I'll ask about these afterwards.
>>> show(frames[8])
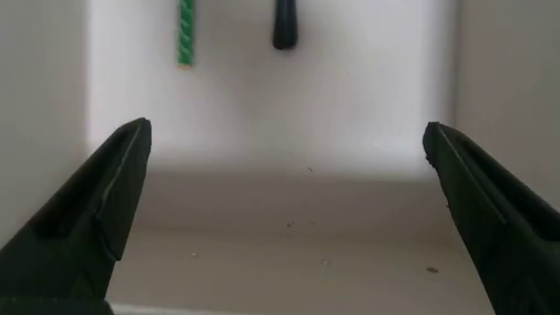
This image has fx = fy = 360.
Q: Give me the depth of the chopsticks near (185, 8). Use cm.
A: 30 centimeters
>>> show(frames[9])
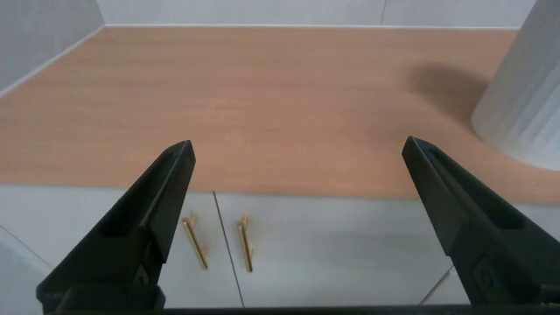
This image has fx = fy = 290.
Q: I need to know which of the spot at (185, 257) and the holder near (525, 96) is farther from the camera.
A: the spot at (185, 257)
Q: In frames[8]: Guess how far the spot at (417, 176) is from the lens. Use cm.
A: 33 centimeters
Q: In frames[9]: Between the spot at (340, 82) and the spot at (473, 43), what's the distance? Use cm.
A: 41 centimeters
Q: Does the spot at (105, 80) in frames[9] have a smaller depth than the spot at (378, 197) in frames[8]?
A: no
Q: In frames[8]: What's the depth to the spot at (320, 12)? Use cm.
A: 31 centimeters
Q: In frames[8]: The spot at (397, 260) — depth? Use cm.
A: 30 centimeters
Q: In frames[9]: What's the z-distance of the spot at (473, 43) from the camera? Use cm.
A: 68 centimeters
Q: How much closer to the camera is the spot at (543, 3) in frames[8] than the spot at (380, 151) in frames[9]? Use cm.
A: 19 centimeters
